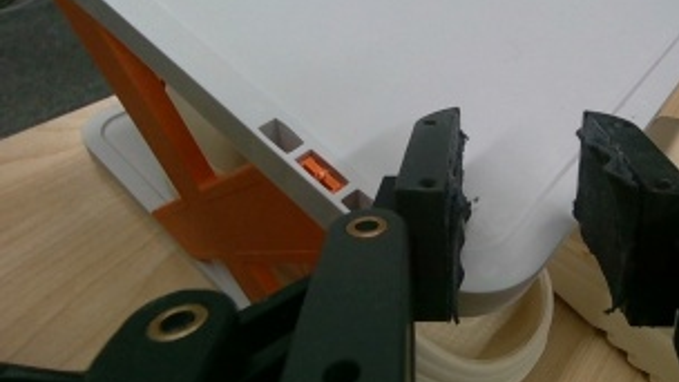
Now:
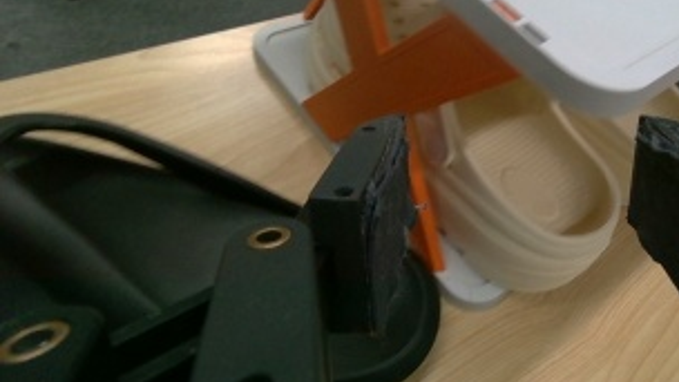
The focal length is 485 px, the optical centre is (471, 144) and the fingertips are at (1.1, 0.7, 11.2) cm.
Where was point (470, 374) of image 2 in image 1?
out of view
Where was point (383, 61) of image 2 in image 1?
[207, 198]
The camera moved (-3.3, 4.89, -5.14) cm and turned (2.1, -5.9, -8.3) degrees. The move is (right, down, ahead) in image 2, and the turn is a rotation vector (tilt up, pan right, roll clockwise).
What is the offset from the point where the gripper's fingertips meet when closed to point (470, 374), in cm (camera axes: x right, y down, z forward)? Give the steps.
Same point in image 1: out of view, so can't triangulate
Depth ≈ 24.5 cm
Right of the camera = (x - centre x) · depth / focal length = (470 - 471) · 24.5 / 485 = -0.1 cm
Down from the camera = (y - centre y) · depth / focal length = (374 - 144) · 24.5 / 485 = 11.6 cm
From the fingertips = (right, down, depth) - fingertips = (-0.1, 11.6, 24.5) - (1.1, 0.7, 11.2) = (-1.2, 10.9, 13.3) cm
If I closed now, would that point be between the fingertips? no
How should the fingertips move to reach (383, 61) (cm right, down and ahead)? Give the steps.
Same point in image 1: (207, 198)
Lens distortion: small
With the camera's turn undone = (207, 198) rotated by (-2.1, 5.9, 8.3) degrees = (262, 179)
Disparity in x = 262 - 383 = -121 px
Pixels from centre = 262 - 471 = -209 px
Depth = (focal length · move right - pixels from centre · move ahead) / disparity = (485 · (-3.3) - (-209) · (-5.14)) / (-121) = (-1600.5 - 1074.26) / (-121) = -2674.76 / (-121) = 22.1 cm
Right of the camera = (x - centre x) · depth / focal length = (383 - 471) · 22.1 / 485 = -4.0 cm
Down from the camera = (y - centre y) · depth / focal length = (61 - 144) · 22.1 / 485 = -3.8 cm
From the fingertips = (right, down, depth) - fingertips = (-4.0, -3.8, 22.1) - (1.1, 0.7, 11.2) = (-5.1, -4.5, 10.9) cm
If I closed now, would that point be between the fingertips? no
